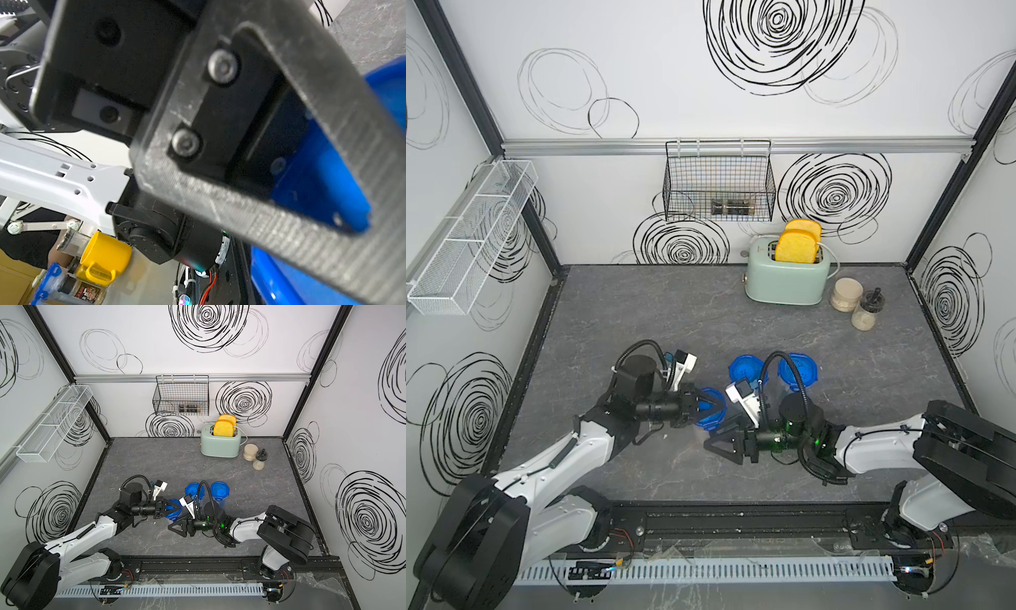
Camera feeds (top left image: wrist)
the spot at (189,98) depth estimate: 7.2 cm
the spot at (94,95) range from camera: 8.6 cm
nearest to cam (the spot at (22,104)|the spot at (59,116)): the spot at (59,116)
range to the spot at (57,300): 69.0 cm
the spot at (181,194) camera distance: 7.0 cm
